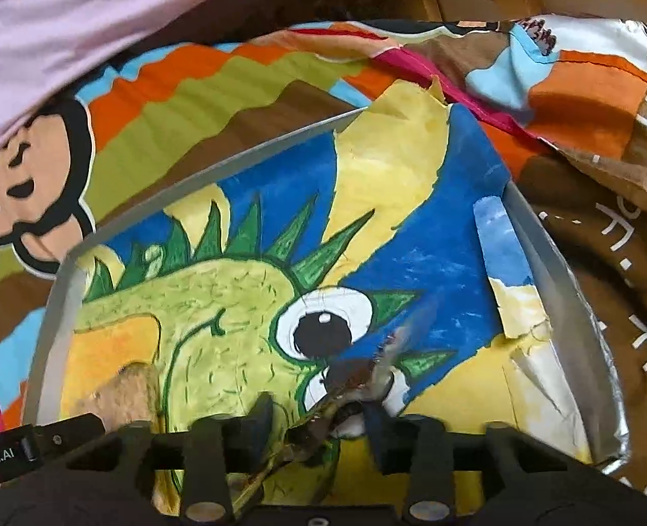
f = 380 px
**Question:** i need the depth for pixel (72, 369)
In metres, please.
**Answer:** 0.258 metres, roughly.

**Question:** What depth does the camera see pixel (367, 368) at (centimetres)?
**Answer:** 17.5 centimetres from the camera.

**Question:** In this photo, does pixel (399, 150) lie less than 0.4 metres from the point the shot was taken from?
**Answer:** yes

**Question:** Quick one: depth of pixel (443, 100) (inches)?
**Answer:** It's roughly 8.8 inches from the lens.

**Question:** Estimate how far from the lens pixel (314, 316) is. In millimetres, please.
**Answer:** It's about 207 millimetres away.

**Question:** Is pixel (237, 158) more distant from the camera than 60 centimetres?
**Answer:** no

